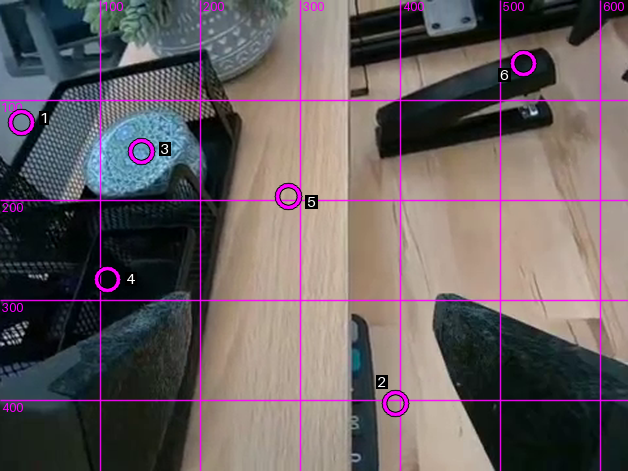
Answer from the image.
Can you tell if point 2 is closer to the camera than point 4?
Nope
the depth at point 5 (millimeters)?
233
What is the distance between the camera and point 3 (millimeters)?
215
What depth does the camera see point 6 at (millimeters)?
372
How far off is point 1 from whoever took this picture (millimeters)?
1957
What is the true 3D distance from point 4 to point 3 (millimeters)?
68
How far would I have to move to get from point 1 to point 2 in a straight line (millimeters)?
2330
